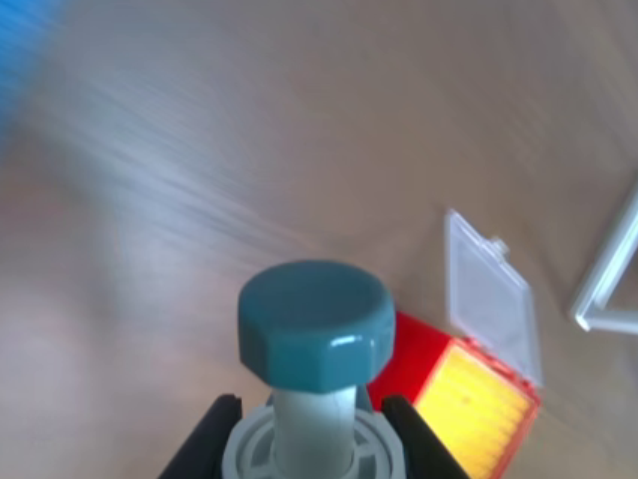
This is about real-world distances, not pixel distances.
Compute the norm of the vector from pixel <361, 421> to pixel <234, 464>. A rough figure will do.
Around 2 centimeters.
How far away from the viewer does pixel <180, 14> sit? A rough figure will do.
Around 23 centimeters.
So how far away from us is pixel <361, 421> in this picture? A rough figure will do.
Around 8 centimeters.
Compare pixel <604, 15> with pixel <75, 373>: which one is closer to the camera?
Pixel <75, 373>.
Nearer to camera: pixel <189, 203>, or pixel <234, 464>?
Pixel <234, 464>.
